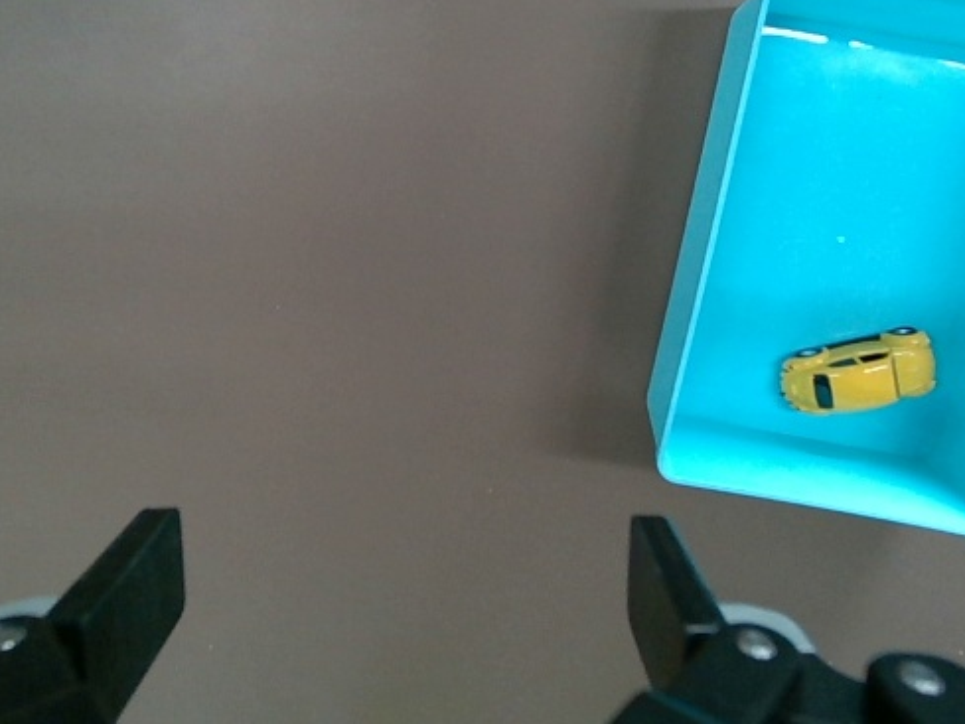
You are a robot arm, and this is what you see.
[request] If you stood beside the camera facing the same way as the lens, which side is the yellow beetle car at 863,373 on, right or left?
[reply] right
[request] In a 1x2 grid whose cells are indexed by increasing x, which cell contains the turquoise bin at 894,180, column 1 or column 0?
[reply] column 1
